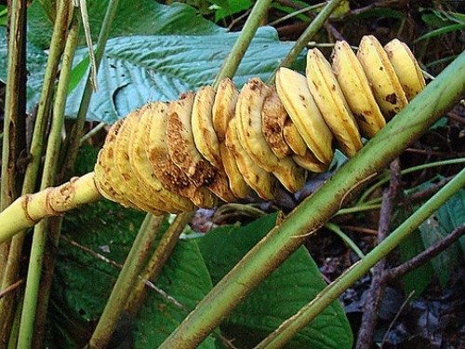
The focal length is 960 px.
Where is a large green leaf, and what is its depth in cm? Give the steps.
Location: (168, 69)
Edge pixels: (70, 95), (289, 45)
Size in pixels = √((289 - 70)² + (95 - 45)²) = 225 px
Real size ≈ 15.2 cm
Depth = focal length · real size / size in pixels = 960 · 15.2 / 225 = 64.9 cm
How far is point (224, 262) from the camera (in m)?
0.678
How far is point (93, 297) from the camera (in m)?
0.591
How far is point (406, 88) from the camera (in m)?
0.358
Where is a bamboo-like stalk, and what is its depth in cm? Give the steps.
Location: (157, 261)
Edge pixels: (127, 312), (186, 212)
Size in pixels = √((186 - 127)² + (312 - 212)²) = 116 px
Real size ≈ 6.9 cm
Depth = focal length · real size / size in pixels = 960 · 6.9 / 116 = 57.1 cm
